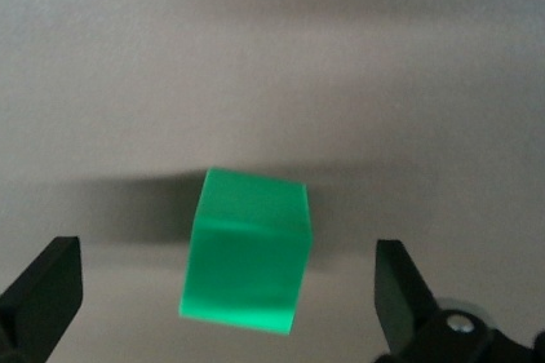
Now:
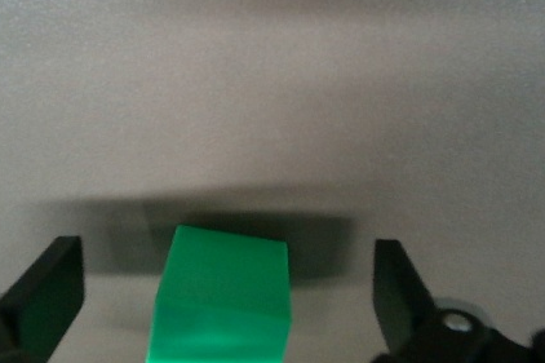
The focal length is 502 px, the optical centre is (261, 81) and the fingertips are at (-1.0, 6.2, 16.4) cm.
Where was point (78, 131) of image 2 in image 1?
[102, 117]
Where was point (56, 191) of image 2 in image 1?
[79, 172]
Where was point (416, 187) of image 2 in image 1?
[424, 168]
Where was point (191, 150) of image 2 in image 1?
[213, 133]
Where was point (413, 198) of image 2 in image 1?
[421, 177]
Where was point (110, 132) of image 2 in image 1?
[134, 117]
